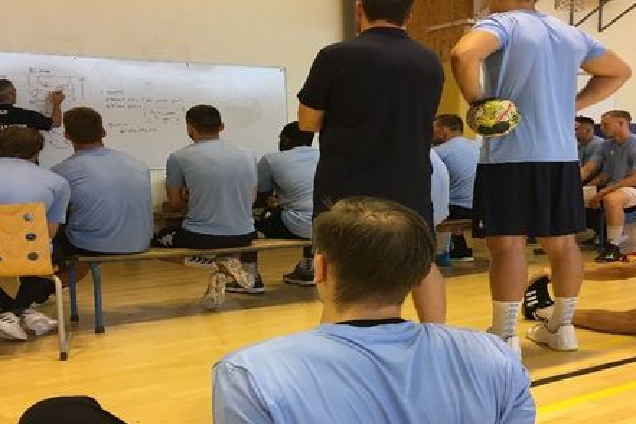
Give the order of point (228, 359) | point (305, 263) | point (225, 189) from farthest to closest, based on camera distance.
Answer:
point (305, 263) → point (225, 189) → point (228, 359)

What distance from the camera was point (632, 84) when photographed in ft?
32.6

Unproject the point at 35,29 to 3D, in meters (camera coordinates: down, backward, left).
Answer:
(-1.42, -6.43, 2.20)

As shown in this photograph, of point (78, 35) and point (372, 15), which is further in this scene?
point (78, 35)

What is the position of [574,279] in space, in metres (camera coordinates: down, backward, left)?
(0.26, -3.19, -1.01)

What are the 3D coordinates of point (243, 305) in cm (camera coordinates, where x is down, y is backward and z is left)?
(53, -459, 42)

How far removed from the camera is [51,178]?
12.1 ft

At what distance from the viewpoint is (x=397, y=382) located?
0.98 meters

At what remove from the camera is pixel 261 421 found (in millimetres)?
917

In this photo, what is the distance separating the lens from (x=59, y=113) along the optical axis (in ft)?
21.3

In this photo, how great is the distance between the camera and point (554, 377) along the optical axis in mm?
2958

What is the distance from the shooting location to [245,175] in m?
4.52

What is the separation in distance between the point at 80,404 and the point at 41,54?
541 centimetres

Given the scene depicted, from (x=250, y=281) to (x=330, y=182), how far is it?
7.34 feet

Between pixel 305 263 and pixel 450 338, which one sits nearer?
pixel 450 338

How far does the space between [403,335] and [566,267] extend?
2.30 m

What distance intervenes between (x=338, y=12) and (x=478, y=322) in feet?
15.1

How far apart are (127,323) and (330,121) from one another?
6.64 ft

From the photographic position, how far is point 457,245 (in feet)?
20.2

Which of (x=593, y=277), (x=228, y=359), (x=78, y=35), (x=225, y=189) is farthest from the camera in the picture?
(x=78, y=35)

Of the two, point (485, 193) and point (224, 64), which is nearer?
point (485, 193)

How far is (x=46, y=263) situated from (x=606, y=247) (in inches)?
169

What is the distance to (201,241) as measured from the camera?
439 centimetres
